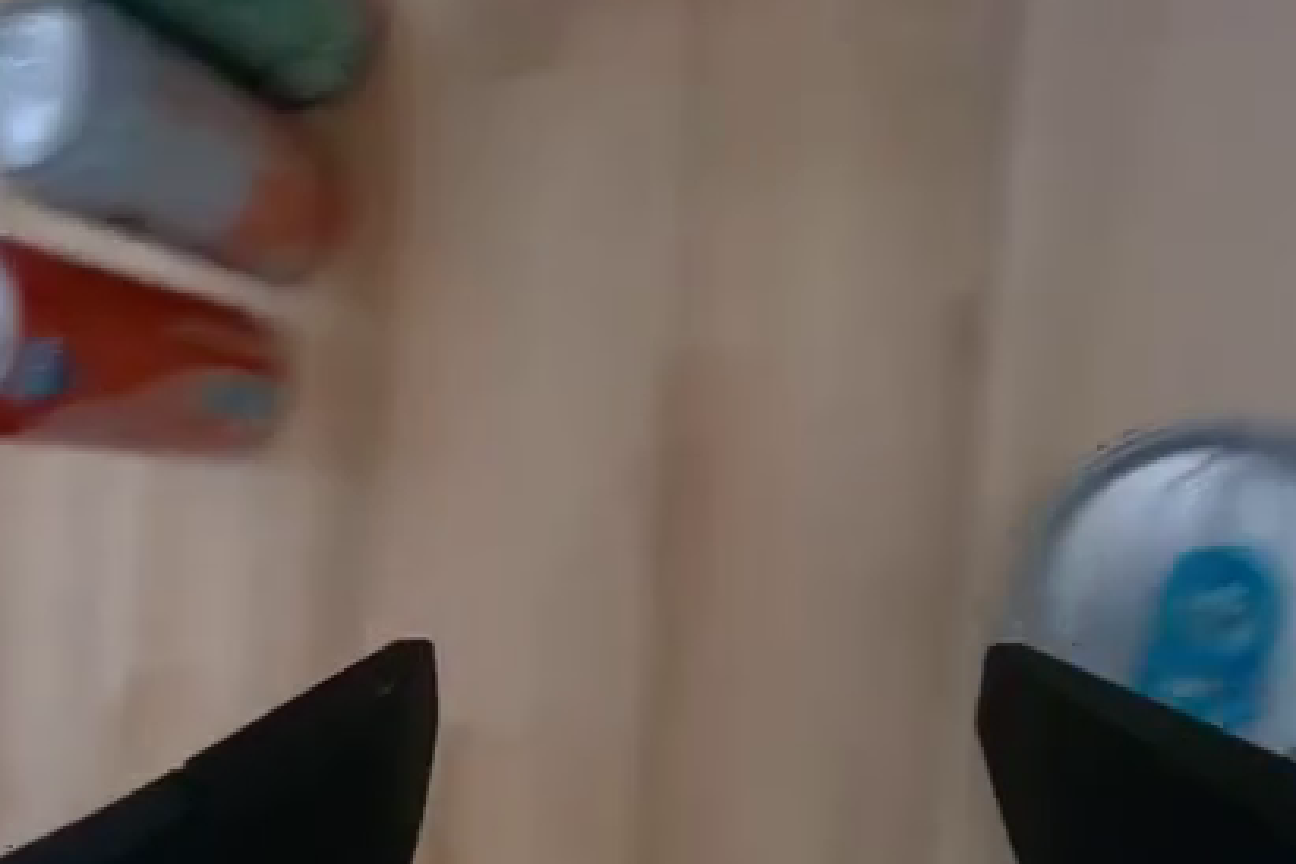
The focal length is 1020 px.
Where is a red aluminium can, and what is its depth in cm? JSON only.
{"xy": [33, 348], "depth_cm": 30.1}
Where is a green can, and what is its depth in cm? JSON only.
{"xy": [256, 1], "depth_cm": 34.0}
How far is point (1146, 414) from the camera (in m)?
0.261
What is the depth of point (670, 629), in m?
0.349
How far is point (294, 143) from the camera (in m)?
0.363
